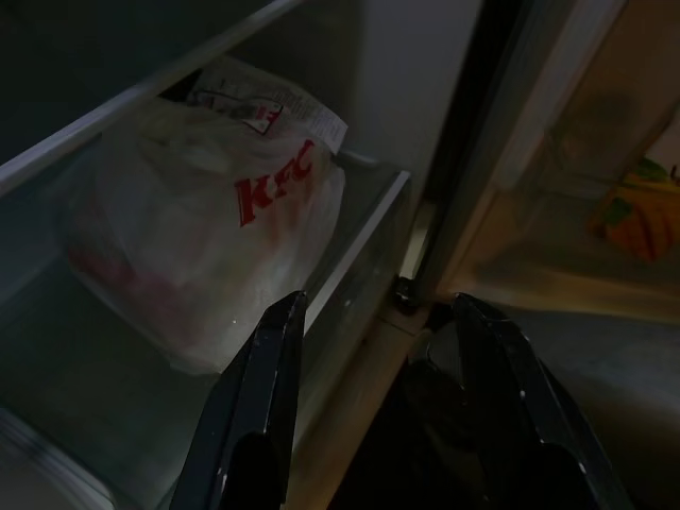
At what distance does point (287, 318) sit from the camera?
90 millimetres

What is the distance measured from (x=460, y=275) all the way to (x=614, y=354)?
392 millimetres

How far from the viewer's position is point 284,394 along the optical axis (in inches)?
3.16

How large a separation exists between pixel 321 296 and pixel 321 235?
0.158 ft

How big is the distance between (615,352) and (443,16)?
9.96 inches

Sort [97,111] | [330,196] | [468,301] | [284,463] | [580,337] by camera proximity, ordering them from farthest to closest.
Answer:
[330,196] → [580,337] → [97,111] → [468,301] → [284,463]

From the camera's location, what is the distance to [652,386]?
180 millimetres

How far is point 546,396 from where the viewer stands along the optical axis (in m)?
0.073

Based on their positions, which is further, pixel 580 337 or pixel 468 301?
pixel 580 337

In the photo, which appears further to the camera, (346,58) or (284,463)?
(346,58)

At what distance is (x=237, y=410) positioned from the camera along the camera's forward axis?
71 millimetres

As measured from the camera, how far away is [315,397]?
0.496 m

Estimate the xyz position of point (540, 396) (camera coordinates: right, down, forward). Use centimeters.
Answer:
(3.3, 2.4, 7.3)

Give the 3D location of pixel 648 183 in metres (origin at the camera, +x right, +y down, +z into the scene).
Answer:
(0.273, -0.063, 0.382)

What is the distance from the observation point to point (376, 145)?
42.3cm

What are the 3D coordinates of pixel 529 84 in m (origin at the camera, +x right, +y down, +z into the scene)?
(0.137, -0.124, 0.315)

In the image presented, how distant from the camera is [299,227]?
0.308m

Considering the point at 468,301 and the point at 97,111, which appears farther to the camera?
the point at 97,111

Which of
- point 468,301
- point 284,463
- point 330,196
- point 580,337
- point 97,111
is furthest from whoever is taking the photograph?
point 330,196

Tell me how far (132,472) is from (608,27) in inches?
17.19

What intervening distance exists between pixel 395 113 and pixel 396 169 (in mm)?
70

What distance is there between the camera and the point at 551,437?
0.220 ft
